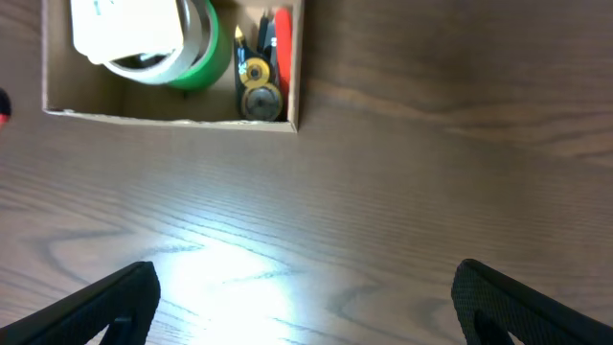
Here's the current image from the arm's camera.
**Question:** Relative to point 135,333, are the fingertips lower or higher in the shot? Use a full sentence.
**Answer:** In the shot, the fingertips appear higher than point 135,333.

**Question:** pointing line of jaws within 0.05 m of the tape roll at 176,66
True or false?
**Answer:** False

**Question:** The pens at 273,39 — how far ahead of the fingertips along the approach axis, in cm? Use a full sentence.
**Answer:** Along the gripper's pointing direction, the pens at 273,39 lies ahead of the fingertips by 26.1 cm.

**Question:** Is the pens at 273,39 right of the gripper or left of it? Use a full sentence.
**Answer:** From the hand's current position, the pens at 273,39 is to the left.

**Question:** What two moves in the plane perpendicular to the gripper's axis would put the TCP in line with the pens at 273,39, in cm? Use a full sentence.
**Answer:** In the gripper's own frame, pointing the fingers straight at the pens at 273,39 calls for a shift of 3.2 cm to the left and 6.2 cm up.

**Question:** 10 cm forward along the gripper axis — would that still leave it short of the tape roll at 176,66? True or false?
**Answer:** True

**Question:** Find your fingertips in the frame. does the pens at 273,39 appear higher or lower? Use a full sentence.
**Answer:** In the frame, the pens at 273,39 appears higher than the fingertips.

